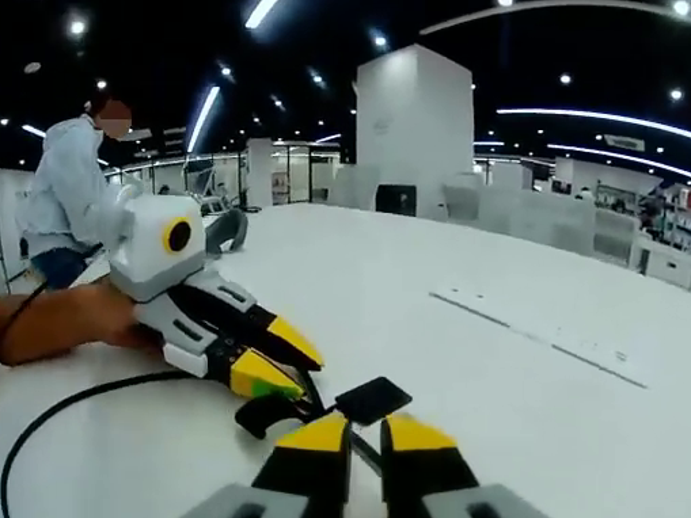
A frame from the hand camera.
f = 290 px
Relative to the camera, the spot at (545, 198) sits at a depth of 82.2 centimeters.
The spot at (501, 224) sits 94.9 centimeters from the camera.
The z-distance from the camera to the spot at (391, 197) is 283.8 centimeters.
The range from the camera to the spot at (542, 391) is 17.3 centimeters.
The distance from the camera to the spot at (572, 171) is 476.0 centimeters.
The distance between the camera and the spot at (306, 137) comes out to 659.9 centimeters.
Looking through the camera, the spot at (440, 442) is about 7.4 centimeters away.
